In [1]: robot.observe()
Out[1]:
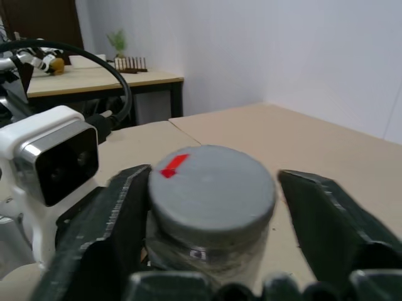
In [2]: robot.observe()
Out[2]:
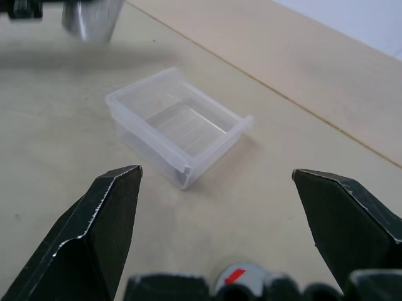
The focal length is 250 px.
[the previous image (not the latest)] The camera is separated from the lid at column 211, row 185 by 9 centimetres.
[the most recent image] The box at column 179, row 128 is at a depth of 26 centimetres.
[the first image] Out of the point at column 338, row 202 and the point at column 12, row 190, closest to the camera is the point at column 338, row 202.
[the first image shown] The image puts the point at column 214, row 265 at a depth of 8 centimetres.
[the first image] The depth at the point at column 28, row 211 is 14 centimetres.
